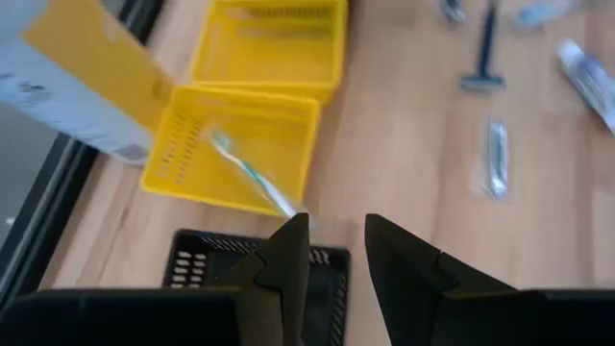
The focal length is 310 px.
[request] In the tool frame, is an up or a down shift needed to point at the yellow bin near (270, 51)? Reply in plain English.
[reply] Shift up.
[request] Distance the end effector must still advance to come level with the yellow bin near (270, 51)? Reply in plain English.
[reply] Close to 314 millimeters.
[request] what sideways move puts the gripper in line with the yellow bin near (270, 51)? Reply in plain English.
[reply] Probably 60 millimeters left.
